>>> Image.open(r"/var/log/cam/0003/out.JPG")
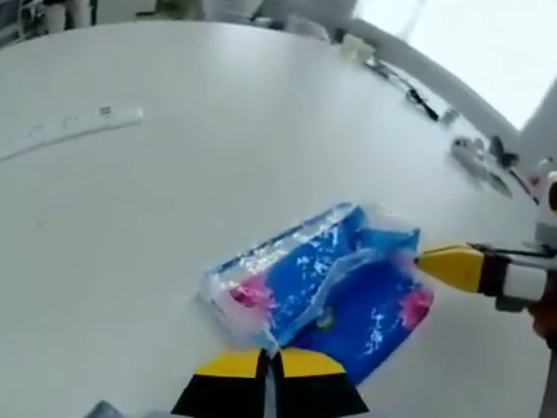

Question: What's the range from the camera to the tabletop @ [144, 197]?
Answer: 0.193 m

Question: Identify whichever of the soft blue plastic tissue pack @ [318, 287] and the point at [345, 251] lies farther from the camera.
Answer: the point at [345, 251]

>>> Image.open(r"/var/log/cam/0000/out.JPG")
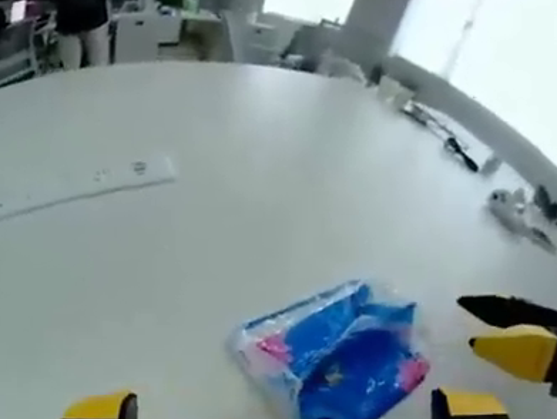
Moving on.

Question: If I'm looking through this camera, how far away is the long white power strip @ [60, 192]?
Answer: 0.268 m

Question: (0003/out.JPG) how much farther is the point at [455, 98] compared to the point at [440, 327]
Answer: 1.428 m

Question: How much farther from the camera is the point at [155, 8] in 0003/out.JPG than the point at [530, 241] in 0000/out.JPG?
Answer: 2.646 m

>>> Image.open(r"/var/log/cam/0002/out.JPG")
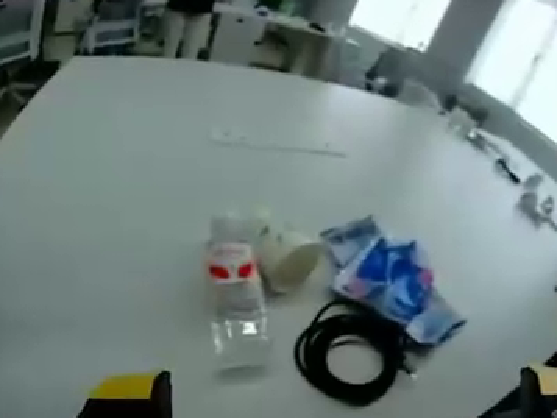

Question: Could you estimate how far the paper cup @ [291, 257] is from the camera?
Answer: 0.345 m

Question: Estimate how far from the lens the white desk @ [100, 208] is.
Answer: 0.405 m

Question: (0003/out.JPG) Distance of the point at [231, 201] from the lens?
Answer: 0.220 m

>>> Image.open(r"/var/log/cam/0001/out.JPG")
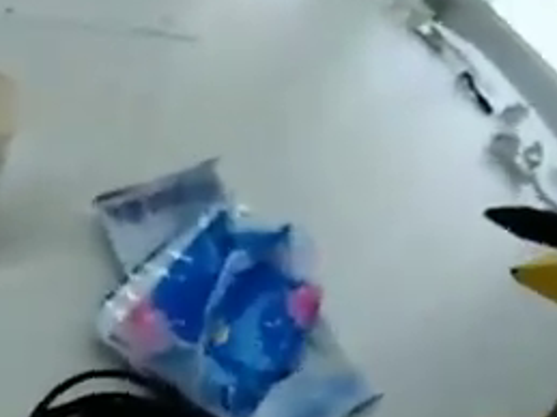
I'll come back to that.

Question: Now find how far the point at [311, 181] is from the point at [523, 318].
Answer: 0.334 m

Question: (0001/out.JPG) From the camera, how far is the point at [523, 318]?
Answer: 0.515 m

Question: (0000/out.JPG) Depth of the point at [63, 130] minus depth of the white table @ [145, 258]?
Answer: 0.132 m

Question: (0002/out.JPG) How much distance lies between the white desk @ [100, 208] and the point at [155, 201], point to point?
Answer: 0.080 m

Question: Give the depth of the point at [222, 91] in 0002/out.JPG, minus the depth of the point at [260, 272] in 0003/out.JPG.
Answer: 0.704 m

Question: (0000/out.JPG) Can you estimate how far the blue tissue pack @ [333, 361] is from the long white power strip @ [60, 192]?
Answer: 0.315 m

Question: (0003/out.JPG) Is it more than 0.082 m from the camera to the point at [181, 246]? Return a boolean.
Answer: true

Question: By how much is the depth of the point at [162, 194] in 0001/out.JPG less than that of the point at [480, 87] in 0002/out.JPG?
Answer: 2.038 m

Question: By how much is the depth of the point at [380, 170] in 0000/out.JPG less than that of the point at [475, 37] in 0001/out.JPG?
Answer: 1.783 m

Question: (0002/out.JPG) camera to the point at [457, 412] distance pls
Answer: 0.279 m

